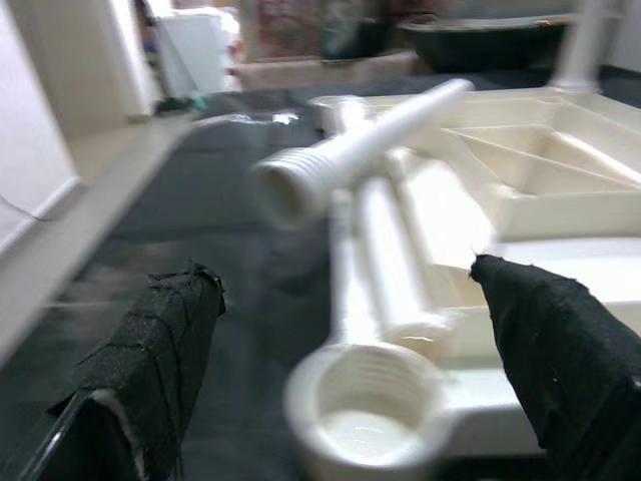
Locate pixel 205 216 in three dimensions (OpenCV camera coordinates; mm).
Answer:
(-107, -22, 369)

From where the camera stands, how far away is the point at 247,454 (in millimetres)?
172

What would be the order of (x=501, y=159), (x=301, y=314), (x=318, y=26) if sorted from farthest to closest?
(x=318, y=26)
(x=501, y=159)
(x=301, y=314)

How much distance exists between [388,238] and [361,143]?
0.088 meters

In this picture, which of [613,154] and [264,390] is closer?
[264,390]

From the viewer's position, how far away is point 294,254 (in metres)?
0.308

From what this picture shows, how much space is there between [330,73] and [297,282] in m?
1.017

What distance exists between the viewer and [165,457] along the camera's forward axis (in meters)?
0.072

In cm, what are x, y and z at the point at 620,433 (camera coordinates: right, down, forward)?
(4.4, 2.8, 5.9)

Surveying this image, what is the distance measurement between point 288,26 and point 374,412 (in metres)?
1.159

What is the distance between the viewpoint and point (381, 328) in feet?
0.670

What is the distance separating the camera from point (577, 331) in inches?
2.66

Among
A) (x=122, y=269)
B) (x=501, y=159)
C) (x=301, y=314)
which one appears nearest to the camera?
(x=301, y=314)

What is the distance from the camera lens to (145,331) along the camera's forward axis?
6.8 centimetres

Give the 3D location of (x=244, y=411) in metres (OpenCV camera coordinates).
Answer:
(-0.037, 0.080, 0.191)

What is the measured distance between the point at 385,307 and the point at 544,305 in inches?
5.41

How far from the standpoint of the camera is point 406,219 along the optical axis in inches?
10.96

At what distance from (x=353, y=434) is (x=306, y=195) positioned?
14.3 centimetres

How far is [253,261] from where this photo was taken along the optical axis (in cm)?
30.2

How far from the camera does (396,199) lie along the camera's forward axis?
1.011ft

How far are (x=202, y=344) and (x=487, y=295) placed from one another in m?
0.068

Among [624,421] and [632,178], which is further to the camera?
[632,178]

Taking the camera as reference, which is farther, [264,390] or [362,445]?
[264,390]
